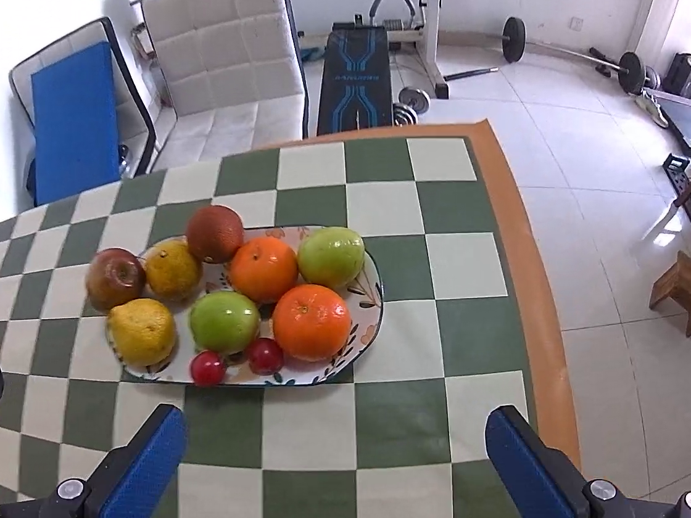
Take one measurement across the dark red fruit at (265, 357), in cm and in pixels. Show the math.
Real size ≈ 3.1 cm
Edge pixels: (258, 339), (272, 373)
Size in pixels = √((272 − 258)² + (373 − 339)²) = 37 px
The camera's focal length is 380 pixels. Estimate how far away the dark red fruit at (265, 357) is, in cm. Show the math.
Distance from the camera = focal length × real size / size in pixels = 380 × 3.1 / 37 = 31.8 cm
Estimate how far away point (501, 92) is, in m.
1.57
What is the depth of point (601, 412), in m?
0.92
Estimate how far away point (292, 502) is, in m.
0.28
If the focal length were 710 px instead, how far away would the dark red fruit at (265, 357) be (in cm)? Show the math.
Distance from the camera = focal length × real size / size in pixels = 710 × 3.1 / 37 = 59.5 cm
